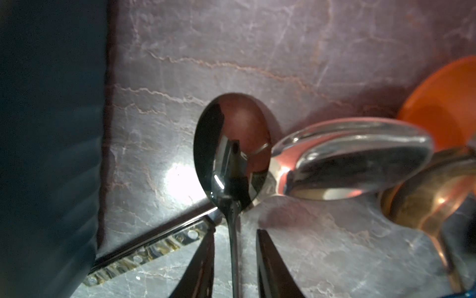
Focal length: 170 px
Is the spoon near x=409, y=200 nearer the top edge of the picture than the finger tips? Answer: Yes.
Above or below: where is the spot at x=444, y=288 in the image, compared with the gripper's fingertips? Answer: Below.
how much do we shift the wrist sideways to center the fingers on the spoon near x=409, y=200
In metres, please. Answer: 0.083 metres right.
